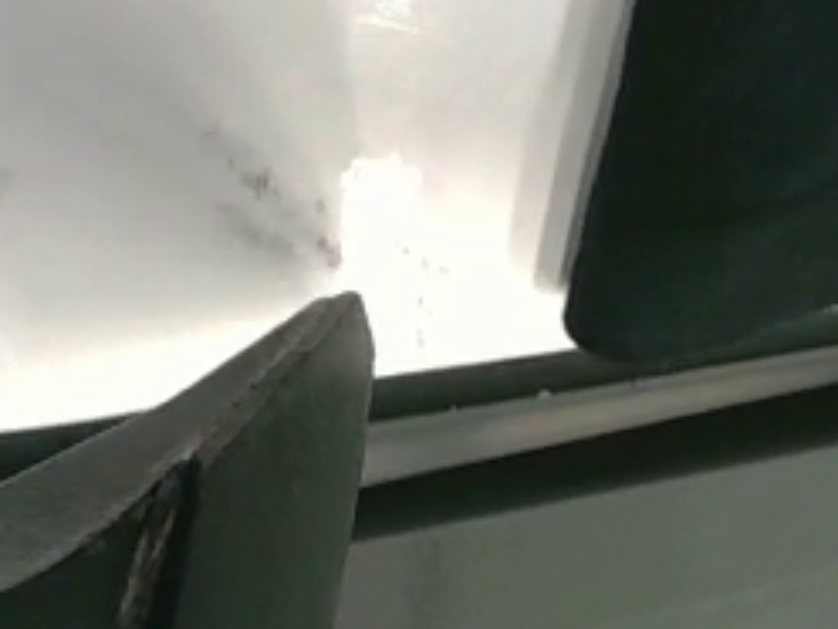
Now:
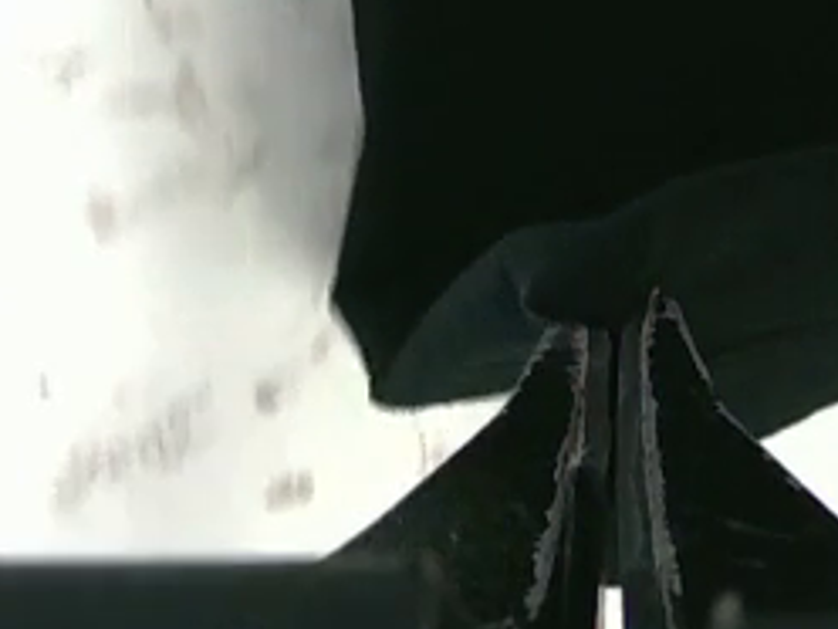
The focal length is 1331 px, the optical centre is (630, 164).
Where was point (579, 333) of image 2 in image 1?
on the gripper
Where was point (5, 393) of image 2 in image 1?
out of view
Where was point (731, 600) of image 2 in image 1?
on the gripper
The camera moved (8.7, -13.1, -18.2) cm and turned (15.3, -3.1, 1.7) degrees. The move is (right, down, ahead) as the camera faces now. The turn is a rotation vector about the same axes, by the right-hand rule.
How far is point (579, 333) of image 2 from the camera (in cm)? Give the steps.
Same point in image 1: it moves with the camera, so can't triangulate
Depth by eye ≈ 12.9 cm
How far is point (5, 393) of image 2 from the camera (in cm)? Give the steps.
Same point in image 1: out of view, so can't triangulate
Depth by eye ≈ 26.5 cm
